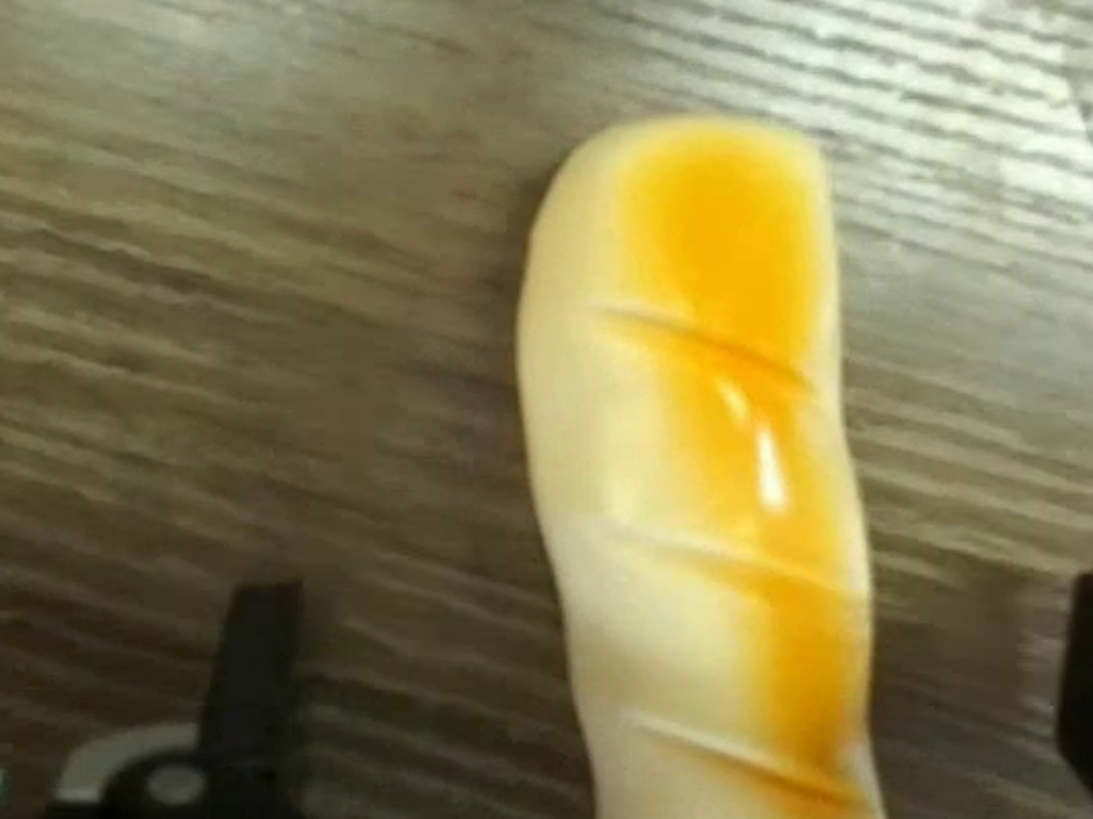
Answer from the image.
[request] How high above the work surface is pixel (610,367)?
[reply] Its height is 2.2 centimeters.
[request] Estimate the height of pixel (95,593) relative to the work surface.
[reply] Its height is 0.0 centimeters.
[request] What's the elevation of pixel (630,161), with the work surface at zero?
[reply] It's 1.9 centimeters up.
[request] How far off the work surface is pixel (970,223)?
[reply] Its height is 0.0 centimeters.
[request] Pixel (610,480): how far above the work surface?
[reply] It's 2.3 centimeters up.
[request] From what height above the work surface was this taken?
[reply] It's 16.5 centimeters up.
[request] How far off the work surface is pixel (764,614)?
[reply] It's 2.5 centimeters up.
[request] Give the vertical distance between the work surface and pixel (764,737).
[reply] It's 2.4 centimeters up.
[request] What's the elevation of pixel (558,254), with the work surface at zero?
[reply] Its height is 1.7 centimeters.
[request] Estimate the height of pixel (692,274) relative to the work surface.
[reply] Its height is 2.2 centimeters.
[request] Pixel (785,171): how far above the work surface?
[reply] Its height is 1.9 centimeters.
